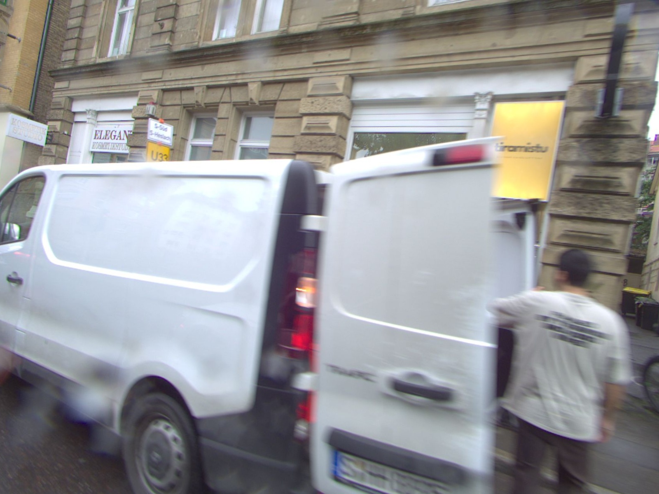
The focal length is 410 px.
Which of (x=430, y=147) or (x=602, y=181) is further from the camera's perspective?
(x=602, y=181)

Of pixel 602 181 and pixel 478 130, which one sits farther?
pixel 602 181

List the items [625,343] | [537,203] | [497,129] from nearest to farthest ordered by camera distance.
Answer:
[497,129], [625,343], [537,203]

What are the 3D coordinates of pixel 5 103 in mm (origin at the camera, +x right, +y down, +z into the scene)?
(-11360, -4853, 14738)

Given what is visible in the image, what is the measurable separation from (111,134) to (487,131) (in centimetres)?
1205

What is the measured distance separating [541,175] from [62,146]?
13.0m

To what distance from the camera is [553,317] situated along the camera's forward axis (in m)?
2.09

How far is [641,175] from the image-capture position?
16.0 ft

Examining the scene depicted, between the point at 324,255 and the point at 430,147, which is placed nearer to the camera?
the point at 430,147

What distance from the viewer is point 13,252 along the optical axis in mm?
3230

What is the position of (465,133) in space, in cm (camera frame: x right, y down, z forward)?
(51, -40, 151)

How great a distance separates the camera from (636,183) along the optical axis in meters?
4.89

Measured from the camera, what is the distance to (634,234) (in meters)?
4.86

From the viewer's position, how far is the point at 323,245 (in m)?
1.73

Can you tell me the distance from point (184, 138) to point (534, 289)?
362 inches

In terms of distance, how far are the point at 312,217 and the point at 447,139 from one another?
0.63m

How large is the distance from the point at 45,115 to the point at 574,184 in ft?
57.0

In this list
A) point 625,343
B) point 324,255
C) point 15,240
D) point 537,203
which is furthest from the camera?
point 15,240

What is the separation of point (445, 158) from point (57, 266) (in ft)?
8.91

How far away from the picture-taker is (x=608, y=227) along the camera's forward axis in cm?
494

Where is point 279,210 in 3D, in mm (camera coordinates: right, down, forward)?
(-236, -162, 1922)

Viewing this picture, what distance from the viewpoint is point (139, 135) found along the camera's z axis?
10170 mm

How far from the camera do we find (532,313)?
7.28 feet
